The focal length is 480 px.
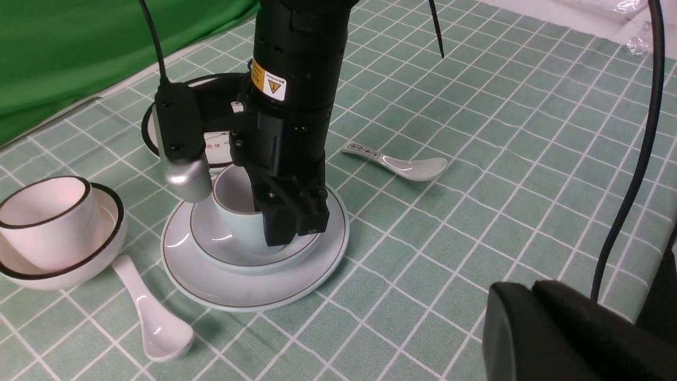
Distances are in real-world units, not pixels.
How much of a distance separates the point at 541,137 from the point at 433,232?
0.213 meters

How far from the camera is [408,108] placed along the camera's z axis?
63.3 centimetres

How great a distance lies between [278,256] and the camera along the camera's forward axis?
1.438 feet

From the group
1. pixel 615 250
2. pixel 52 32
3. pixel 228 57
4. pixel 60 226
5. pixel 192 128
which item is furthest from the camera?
pixel 228 57

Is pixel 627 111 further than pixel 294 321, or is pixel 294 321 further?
pixel 627 111

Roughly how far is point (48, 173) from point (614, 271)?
0.609 m

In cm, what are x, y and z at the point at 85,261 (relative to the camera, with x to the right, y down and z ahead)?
(-21.4, 5.5, 40.4)

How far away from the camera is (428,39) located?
2.481ft

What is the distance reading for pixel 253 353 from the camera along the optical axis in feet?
1.319

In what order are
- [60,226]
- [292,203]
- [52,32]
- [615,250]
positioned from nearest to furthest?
[292,203] → [60,226] → [615,250] → [52,32]

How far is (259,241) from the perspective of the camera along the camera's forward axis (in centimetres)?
41.9

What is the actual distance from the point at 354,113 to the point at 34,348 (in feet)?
1.403

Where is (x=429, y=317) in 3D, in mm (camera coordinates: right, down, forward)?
(79, 107, 423)

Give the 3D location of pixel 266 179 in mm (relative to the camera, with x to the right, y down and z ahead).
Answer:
(-52, -12, 342)

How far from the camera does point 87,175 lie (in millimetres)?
550

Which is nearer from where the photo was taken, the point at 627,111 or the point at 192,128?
the point at 192,128

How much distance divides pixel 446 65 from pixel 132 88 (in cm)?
44.8

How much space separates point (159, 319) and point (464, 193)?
331 mm

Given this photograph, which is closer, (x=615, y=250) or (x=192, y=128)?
(x=192, y=128)

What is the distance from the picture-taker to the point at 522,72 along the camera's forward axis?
688 millimetres

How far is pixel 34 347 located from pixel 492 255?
41.9cm

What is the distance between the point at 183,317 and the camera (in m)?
0.425

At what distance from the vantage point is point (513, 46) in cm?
73.9
